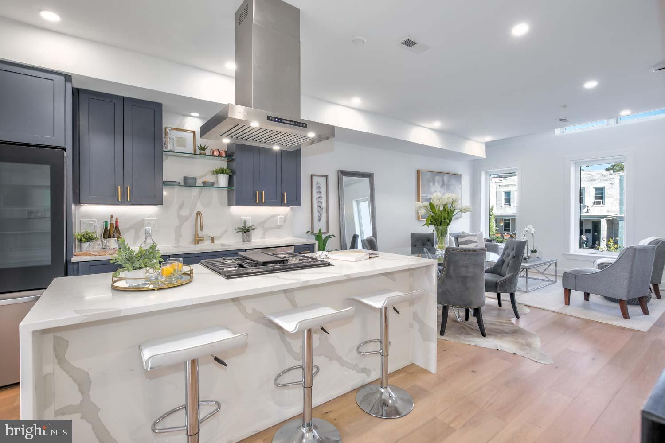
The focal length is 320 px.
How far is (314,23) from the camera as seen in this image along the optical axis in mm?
2434

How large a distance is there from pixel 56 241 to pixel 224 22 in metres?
2.16

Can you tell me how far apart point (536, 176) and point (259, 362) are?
6.65 metres

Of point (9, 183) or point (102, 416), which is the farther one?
point (9, 183)

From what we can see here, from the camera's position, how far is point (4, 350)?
2287 millimetres

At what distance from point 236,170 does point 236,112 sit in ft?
6.48

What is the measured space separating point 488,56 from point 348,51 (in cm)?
132

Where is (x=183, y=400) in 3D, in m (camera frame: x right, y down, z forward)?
(-0.77, 0.93, 1.63)

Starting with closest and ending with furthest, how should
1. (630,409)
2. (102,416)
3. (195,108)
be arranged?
(102,416) → (630,409) → (195,108)

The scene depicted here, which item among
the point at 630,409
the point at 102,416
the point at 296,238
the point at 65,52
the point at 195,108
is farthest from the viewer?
the point at 296,238

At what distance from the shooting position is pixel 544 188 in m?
6.27

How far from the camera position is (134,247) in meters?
3.46

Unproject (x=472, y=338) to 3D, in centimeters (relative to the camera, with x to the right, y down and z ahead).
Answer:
(141, 118, 318)

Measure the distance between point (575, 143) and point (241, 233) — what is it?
6.17m

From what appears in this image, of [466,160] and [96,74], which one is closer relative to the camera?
[96,74]

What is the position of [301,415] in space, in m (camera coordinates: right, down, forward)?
(-0.20, 1.25, 2.03)

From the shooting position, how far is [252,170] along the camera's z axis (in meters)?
3.93

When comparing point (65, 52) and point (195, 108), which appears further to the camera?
point (195, 108)

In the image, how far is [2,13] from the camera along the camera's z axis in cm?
230

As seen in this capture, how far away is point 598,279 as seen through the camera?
12.7 feet

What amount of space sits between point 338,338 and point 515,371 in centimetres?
152

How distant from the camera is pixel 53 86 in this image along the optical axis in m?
2.53

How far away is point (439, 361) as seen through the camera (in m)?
2.73
